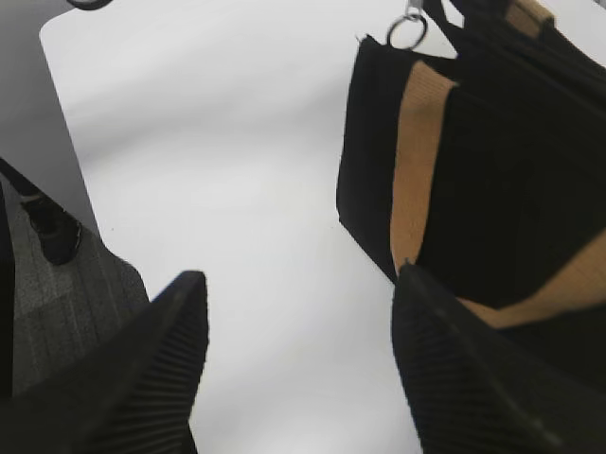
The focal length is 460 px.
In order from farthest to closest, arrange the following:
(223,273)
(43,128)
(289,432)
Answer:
(43,128)
(223,273)
(289,432)

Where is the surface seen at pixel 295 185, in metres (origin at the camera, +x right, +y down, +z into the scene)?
(-0.009, -0.024, 0.467)

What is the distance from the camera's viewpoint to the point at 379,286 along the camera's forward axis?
0.398 metres

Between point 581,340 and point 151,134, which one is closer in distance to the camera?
point 581,340

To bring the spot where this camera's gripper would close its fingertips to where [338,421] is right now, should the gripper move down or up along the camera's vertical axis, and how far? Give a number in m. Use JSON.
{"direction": "down", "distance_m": 0.133}

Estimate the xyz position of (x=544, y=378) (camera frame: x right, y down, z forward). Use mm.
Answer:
(37, 26, 72)

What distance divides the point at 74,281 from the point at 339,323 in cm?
112.5

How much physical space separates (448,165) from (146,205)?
33.1 centimetres

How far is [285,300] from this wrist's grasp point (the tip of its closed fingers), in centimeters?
29.2

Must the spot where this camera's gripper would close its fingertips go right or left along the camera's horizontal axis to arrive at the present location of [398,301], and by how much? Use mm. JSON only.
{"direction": "right", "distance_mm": 24}

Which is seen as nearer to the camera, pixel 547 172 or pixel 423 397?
pixel 423 397

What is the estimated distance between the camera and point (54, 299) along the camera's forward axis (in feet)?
4.175

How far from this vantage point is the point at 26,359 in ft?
3.920

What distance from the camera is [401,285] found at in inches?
4.32

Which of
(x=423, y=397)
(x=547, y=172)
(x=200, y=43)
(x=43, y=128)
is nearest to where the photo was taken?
(x=423, y=397)

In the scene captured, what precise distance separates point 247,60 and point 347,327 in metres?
0.355

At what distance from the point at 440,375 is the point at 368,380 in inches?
11.47

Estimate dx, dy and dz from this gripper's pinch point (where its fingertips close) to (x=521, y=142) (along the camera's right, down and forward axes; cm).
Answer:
(11.6, -6.1, 12.7)

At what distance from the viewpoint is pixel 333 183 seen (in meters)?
0.458

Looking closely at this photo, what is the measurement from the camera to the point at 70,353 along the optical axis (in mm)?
1184

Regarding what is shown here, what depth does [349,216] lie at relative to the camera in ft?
1.356

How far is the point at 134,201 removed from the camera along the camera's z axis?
499mm

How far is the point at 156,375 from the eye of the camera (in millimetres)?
83

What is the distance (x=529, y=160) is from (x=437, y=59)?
8.3cm

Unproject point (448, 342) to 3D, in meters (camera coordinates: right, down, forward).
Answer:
(0.026, 0.024, 0.084)

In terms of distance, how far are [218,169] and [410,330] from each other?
417mm

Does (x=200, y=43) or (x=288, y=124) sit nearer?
(x=288, y=124)
